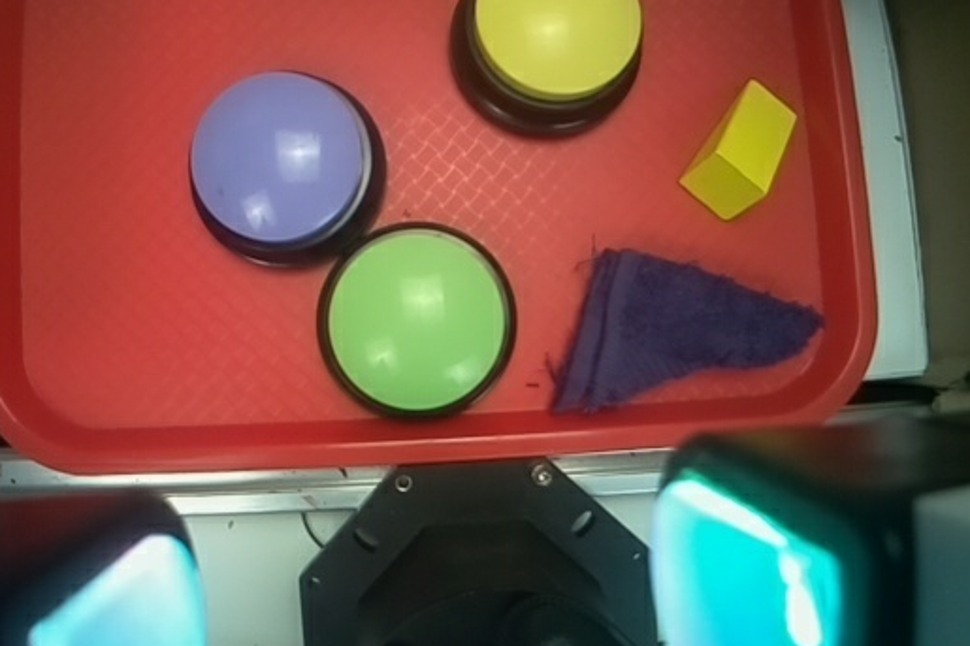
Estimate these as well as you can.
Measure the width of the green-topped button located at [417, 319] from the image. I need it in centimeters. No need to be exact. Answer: ~8 cm
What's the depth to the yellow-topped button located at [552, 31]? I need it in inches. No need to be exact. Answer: ~10 in
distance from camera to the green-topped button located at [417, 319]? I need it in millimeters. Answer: ~246 mm
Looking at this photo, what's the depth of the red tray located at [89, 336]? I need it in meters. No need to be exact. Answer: ~0.28 m
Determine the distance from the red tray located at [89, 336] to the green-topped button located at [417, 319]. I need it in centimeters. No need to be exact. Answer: ~15 cm
